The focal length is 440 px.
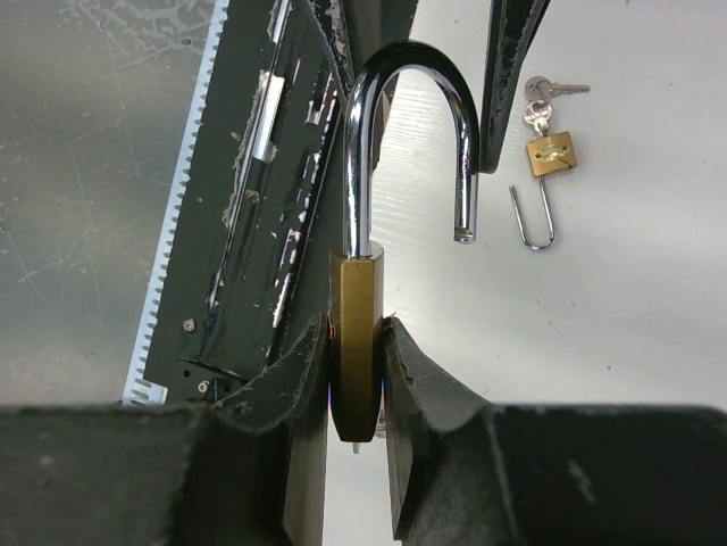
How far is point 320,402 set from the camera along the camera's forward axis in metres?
0.08

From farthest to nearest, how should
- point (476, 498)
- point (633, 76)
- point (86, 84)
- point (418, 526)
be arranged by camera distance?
1. point (86, 84)
2. point (633, 76)
3. point (418, 526)
4. point (476, 498)

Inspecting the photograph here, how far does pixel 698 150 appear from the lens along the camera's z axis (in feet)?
1.00

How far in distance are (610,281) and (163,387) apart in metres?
0.38

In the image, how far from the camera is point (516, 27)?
105 mm

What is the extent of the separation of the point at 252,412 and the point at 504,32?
0.10m

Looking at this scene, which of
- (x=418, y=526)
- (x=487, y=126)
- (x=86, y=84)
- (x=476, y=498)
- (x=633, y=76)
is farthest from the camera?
(x=86, y=84)

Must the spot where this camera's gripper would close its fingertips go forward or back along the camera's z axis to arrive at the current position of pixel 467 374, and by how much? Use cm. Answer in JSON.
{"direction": "forward", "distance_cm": 19.4}

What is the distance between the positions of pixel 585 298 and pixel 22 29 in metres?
0.56

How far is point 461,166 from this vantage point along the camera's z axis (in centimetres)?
13.5

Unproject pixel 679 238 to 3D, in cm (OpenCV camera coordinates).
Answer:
(22.3, -2.5, 30.9)

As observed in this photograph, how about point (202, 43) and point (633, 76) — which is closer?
point (633, 76)

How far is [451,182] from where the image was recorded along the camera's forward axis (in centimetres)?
34.2

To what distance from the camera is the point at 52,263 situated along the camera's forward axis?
41.8 centimetres

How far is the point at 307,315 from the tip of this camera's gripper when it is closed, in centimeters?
23.9

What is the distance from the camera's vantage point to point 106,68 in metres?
0.40

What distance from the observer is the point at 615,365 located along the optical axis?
32.0 centimetres

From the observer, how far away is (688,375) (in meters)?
0.31

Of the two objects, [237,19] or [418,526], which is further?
[237,19]

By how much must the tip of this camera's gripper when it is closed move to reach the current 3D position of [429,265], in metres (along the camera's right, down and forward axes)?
(0.054, -0.024, 0.198)

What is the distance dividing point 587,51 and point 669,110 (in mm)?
71

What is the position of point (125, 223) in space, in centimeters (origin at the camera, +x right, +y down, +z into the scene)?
(-21.6, -4.6, 40.0)

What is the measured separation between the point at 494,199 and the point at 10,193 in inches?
17.76

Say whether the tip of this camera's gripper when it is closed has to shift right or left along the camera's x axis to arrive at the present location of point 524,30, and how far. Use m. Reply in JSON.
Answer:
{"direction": "right", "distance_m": 0.041}

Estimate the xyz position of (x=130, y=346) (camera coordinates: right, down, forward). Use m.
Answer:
(-0.213, 0.066, 0.403)

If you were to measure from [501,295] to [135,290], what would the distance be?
318mm

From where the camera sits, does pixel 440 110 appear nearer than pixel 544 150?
No
